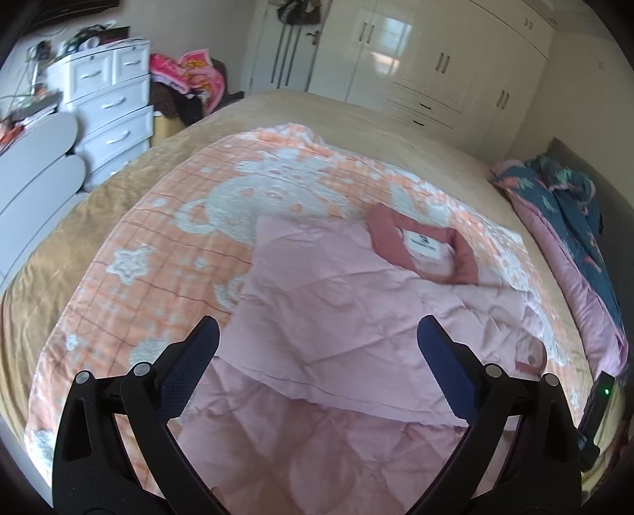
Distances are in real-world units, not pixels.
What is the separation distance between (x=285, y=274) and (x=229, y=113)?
2.528 feet

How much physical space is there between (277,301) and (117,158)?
1349 millimetres

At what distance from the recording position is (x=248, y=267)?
0.310 metres

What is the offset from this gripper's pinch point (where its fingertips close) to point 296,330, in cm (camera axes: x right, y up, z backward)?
(-1.7, -3.5, -7.9)

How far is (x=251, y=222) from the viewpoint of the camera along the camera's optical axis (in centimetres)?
36.8

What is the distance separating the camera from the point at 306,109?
98.1 cm

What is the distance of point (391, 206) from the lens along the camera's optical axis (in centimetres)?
52.0

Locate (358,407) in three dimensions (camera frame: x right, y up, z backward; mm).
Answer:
(37, -136, -180)

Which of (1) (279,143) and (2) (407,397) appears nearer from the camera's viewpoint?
(2) (407,397)

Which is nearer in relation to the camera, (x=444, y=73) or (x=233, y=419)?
(x=233, y=419)

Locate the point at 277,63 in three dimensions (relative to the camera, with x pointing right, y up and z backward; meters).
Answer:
(-0.480, 2.338, -2.323)

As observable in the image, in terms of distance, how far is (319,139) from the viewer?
63.3cm

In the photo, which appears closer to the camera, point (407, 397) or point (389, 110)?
point (407, 397)

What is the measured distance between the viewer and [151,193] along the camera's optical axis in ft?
1.141

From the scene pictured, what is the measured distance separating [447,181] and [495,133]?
2.187 meters

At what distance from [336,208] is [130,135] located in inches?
49.19

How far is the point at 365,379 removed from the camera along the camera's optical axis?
0.185 metres

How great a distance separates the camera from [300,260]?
10.15 inches

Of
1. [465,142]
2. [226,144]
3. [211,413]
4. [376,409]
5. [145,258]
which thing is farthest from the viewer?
[465,142]

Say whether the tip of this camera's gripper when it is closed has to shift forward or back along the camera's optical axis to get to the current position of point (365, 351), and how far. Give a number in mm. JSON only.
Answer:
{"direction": "forward", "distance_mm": 70}

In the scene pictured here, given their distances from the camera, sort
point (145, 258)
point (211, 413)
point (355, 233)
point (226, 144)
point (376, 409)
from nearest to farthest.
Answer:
point (211, 413) < point (376, 409) < point (145, 258) < point (355, 233) < point (226, 144)

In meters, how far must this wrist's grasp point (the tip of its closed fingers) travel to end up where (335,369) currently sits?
0.087

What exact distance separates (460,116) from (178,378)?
288.0 centimetres

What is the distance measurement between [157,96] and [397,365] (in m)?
1.567

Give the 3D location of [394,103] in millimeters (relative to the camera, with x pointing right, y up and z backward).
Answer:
(786, 1518, -2061)

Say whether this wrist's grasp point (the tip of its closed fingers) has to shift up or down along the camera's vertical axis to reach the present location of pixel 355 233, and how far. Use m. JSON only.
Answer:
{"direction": "up", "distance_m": 0.063}

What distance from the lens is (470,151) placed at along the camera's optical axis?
2197 millimetres
